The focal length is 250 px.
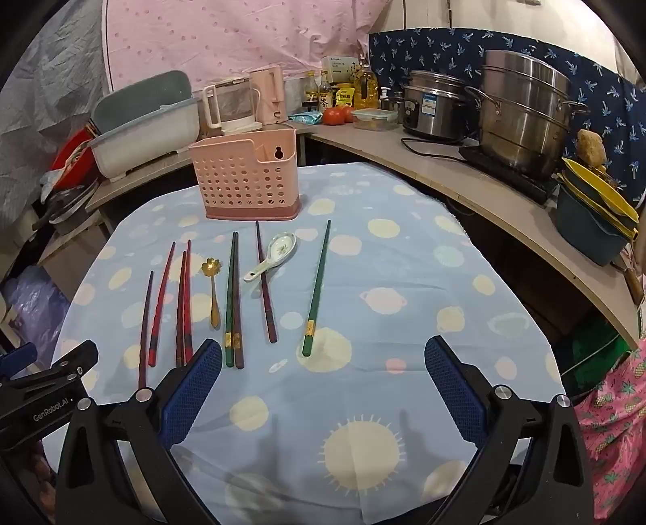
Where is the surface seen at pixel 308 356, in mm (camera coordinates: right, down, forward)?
(-16, 81, 230)

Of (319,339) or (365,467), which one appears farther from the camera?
(319,339)

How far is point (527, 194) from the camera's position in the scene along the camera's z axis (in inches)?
17.72

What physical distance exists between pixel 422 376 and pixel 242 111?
94.1cm

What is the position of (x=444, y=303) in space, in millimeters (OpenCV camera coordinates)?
(142, 38, 272)

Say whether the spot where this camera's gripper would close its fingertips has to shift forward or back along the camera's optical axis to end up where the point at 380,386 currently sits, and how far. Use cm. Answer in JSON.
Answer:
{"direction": "forward", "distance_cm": 7.6}

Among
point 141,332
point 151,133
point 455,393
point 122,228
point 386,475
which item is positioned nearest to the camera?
point 455,393

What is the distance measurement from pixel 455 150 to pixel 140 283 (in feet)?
2.990

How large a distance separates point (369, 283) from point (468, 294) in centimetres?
13.2

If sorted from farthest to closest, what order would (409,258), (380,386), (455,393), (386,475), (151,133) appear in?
(151,133), (409,258), (380,386), (386,475), (455,393)

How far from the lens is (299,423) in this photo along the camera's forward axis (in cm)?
18.2

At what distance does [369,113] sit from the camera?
779 mm

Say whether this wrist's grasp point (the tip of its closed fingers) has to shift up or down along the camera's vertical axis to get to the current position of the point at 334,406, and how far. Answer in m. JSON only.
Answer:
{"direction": "down", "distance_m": 0.079}

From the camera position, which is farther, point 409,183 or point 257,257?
point 409,183

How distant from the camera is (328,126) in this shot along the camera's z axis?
87.1 cm

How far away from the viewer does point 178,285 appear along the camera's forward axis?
0.306 m

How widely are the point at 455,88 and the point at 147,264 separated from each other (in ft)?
3.180

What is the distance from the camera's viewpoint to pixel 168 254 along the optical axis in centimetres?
36.0

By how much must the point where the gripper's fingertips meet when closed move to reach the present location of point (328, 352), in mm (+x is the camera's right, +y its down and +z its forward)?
(3, 41, 104)

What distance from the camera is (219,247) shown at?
0.366 meters

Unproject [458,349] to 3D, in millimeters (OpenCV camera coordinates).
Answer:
(139, 81, 226)

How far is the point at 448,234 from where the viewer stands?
1.242 feet

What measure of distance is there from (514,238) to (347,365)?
377 mm

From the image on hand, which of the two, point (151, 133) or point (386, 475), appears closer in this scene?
point (386, 475)

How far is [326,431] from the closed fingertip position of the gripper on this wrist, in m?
0.106

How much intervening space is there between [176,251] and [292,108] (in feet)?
3.316

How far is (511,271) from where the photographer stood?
48.2 centimetres
